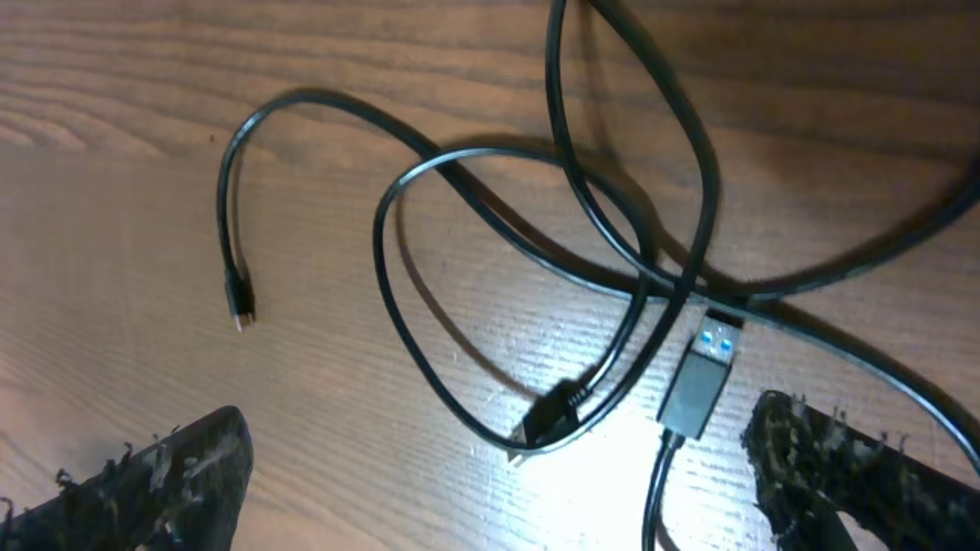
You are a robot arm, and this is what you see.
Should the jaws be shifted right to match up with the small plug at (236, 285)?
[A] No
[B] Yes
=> A
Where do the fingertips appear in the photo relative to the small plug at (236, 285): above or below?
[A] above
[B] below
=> B
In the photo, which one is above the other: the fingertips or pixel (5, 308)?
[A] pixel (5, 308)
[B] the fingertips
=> A
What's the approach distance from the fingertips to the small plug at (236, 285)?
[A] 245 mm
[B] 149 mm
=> B
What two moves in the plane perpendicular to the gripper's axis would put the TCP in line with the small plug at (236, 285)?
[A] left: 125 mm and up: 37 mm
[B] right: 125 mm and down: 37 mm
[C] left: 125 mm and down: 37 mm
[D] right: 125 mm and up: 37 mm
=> C
